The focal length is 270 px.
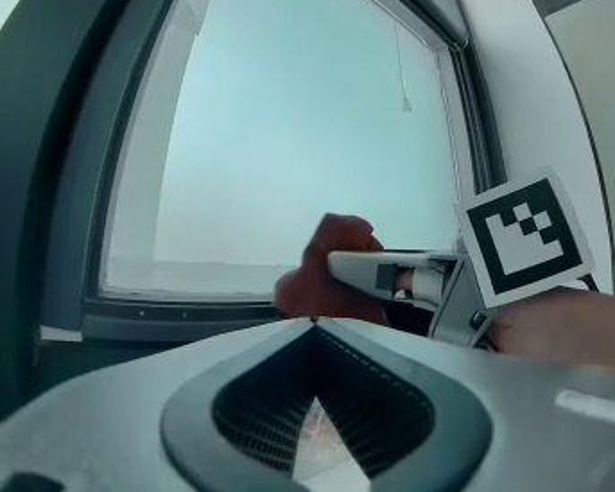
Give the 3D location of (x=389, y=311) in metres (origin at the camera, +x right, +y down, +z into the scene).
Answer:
(0.069, 0.057, 0.227)

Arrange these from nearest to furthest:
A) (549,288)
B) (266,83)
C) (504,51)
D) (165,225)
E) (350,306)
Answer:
(549,288) → (350,306) → (165,225) → (266,83) → (504,51)

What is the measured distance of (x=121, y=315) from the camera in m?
0.209

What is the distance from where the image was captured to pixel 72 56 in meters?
0.134

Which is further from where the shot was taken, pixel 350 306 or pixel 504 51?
pixel 504 51

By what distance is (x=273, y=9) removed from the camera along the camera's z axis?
361 mm

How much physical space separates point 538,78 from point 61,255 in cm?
104.5

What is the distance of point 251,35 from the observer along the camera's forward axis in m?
0.340

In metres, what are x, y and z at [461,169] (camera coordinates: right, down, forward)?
(0.439, -0.202, 0.683)

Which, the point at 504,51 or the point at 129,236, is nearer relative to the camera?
the point at 129,236

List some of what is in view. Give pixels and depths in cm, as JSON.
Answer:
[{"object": "cloth", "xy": [323, 268], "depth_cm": 24.7}]

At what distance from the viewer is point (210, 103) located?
1.017 ft

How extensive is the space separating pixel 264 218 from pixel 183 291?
13.6 cm

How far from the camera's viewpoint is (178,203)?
29.3cm

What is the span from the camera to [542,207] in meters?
0.122

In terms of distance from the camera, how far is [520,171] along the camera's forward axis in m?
0.620

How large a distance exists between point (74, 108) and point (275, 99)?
276mm

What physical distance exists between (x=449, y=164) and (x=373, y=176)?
13.41 inches
